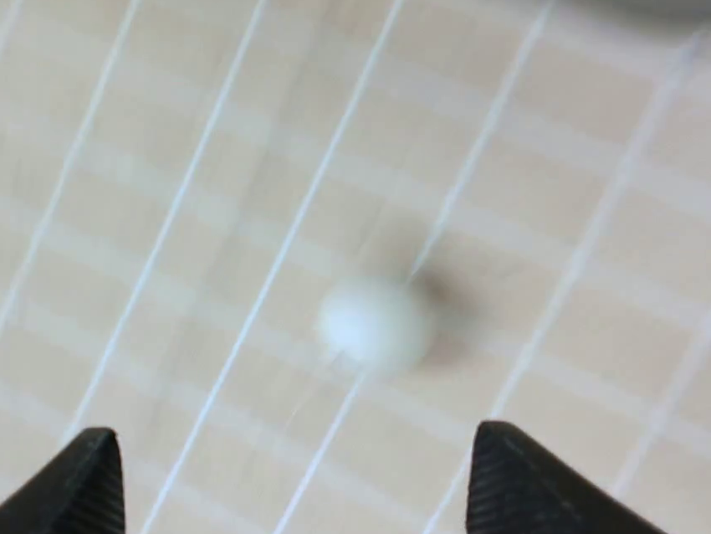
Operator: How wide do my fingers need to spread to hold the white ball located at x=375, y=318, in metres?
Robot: ~0.043 metres.
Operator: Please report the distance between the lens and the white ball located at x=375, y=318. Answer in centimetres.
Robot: ~28.1 centimetres.
